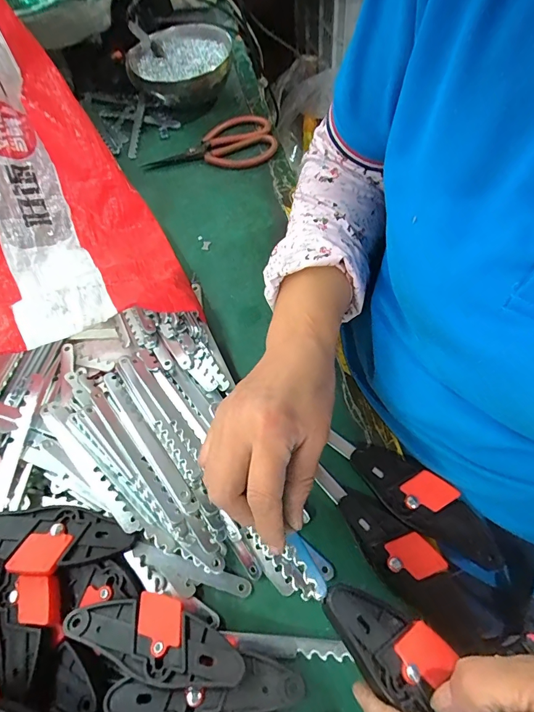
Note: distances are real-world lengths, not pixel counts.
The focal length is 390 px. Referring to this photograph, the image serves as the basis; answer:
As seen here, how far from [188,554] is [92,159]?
15.96 inches

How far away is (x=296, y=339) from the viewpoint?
0.911 feet

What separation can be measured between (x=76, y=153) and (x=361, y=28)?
303 mm

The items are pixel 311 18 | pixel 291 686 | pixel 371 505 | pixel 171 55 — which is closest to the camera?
pixel 291 686

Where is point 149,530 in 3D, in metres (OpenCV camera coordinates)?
(-0.094, 0.139, 0.308)

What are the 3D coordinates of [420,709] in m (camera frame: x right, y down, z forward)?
(0.083, 0.190, 0.209)

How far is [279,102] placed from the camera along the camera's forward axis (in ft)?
3.314

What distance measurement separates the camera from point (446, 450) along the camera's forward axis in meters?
0.298

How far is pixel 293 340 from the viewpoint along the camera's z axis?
0.277m

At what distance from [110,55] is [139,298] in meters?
0.432

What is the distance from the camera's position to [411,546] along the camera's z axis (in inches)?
11.65

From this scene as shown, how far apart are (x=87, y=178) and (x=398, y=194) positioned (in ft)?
1.117

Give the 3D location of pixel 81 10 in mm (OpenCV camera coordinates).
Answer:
(-207, -386, 429)

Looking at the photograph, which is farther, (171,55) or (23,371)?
(171,55)

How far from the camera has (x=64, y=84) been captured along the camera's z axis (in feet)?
1.265

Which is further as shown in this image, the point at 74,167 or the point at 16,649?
the point at 74,167

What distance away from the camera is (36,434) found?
344 millimetres

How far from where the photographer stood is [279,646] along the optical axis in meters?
0.279

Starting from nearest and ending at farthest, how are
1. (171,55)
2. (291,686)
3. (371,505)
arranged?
(291,686) → (371,505) → (171,55)

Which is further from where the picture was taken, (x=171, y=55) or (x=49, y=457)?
(x=171, y=55)

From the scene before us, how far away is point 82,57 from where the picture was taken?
0.522 meters

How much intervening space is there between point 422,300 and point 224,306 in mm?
235

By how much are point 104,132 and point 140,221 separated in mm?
199
